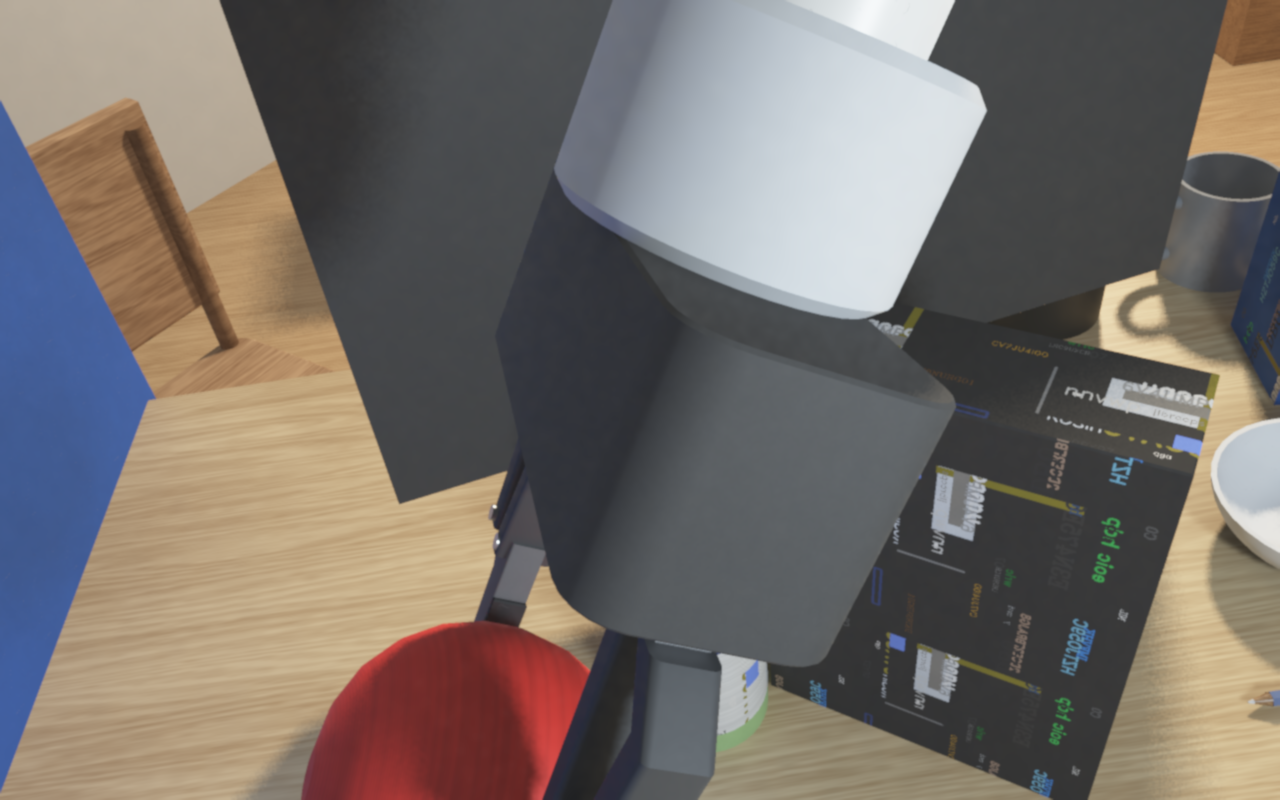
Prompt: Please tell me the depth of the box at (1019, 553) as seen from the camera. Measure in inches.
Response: 16.3 inches.

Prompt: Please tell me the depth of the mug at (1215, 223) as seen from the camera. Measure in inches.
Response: 29.5 inches.

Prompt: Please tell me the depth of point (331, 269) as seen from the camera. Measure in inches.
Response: 19.5 inches.

